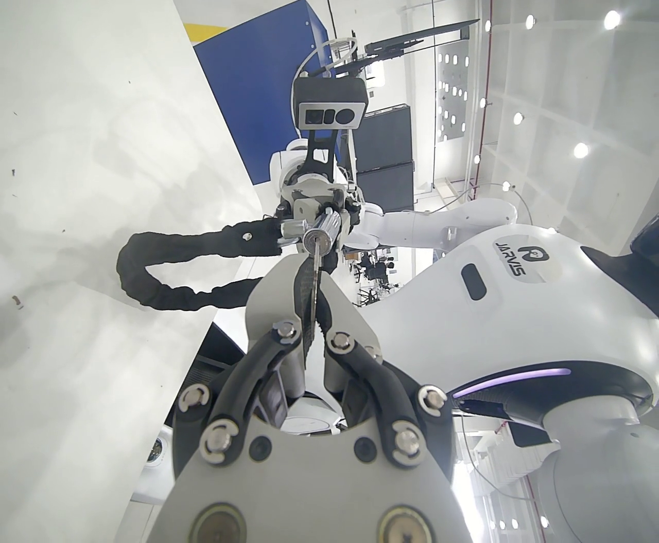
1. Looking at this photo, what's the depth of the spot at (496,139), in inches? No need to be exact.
203
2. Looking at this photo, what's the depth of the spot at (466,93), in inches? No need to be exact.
197
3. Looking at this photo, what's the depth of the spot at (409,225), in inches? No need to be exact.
22
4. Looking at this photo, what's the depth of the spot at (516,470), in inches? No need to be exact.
147
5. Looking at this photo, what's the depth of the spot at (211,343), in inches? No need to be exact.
33
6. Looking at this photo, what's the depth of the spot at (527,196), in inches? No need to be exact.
181
